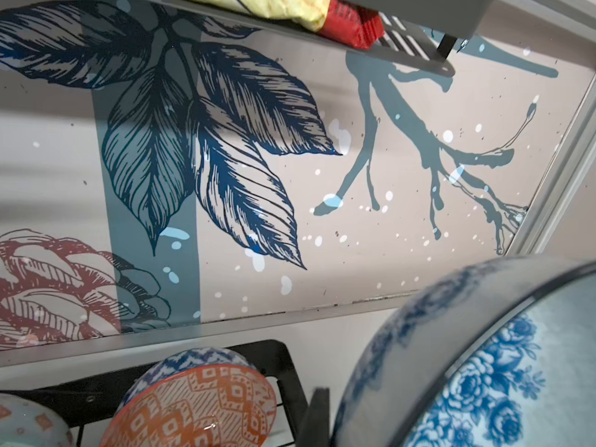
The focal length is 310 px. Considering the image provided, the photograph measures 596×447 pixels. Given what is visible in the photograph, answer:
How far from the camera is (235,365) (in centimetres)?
23.3

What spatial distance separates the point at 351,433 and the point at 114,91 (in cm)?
33.4

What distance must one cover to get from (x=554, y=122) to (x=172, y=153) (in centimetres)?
55.5

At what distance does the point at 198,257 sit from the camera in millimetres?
403

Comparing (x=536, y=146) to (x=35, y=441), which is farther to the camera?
(x=536, y=146)

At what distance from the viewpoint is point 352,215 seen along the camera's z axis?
441mm

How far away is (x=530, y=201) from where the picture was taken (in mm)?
517

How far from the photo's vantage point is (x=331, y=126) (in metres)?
0.373

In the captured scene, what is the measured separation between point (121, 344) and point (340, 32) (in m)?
0.393

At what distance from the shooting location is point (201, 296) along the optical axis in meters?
0.425

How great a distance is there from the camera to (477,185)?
1.551ft

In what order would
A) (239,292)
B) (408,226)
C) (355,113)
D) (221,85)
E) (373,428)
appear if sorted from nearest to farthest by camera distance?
1. (373,428)
2. (221,85)
3. (355,113)
4. (239,292)
5. (408,226)

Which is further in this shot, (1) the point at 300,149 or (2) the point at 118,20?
(1) the point at 300,149

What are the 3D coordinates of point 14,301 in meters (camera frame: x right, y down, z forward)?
(-0.289, 0.075, 0.365)

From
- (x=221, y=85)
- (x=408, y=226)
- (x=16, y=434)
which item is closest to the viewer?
(x=16, y=434)

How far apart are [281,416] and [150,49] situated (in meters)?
0.347

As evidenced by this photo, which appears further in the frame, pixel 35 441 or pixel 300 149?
pixel 300 149

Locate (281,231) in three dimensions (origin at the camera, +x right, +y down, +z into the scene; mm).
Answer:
(-19, 9, 420)

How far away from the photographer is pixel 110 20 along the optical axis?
0.282 meters

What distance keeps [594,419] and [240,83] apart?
34.4cm

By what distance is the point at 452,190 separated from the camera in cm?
46.5

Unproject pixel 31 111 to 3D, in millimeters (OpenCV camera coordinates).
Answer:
(-224, -89, 299)

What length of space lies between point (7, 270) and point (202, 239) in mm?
179
